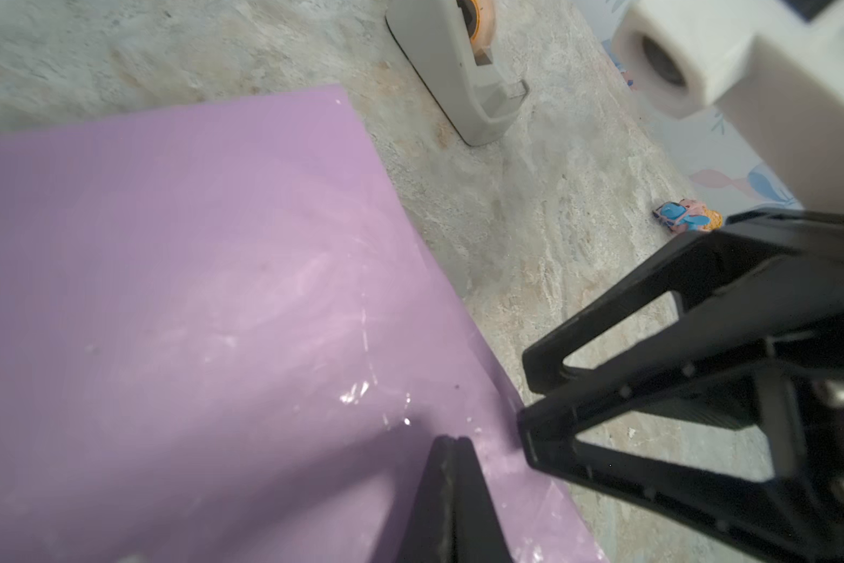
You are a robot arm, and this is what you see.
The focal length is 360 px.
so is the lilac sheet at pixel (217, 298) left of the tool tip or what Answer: yes
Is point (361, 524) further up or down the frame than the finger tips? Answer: down
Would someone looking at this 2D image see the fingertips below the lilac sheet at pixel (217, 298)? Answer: yes
